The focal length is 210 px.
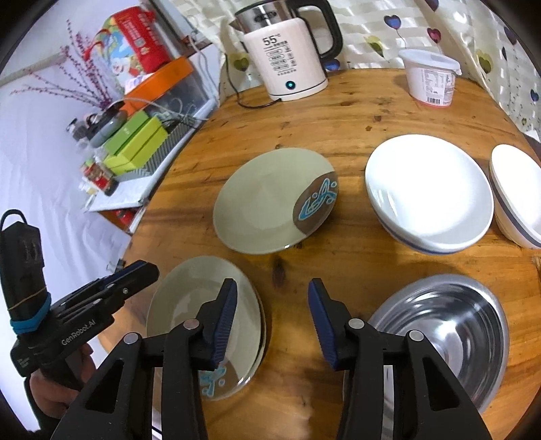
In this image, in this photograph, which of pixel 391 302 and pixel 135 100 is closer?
pixel 391 302

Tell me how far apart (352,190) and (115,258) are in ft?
4.048

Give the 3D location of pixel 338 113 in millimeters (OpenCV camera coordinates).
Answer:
(115, -196, 298)

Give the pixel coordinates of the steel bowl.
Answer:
(450, 335)

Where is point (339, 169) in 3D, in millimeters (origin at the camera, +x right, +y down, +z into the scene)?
(84, -73, 234)

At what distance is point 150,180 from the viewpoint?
0.461 metres

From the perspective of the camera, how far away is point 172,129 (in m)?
0.530

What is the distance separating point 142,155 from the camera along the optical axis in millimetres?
467

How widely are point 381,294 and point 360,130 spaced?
229mm

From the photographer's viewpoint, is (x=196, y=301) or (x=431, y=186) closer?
(x=431, y=186)

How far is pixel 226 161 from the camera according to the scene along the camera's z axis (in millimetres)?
339

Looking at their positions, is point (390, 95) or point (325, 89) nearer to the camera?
point (390, 95)

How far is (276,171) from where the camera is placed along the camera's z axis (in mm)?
255

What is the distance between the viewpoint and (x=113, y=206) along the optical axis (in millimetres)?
532

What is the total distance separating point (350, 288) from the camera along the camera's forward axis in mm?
164

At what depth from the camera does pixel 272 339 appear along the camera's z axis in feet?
0.547

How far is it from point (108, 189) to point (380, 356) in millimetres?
825

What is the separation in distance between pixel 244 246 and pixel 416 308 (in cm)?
16.4
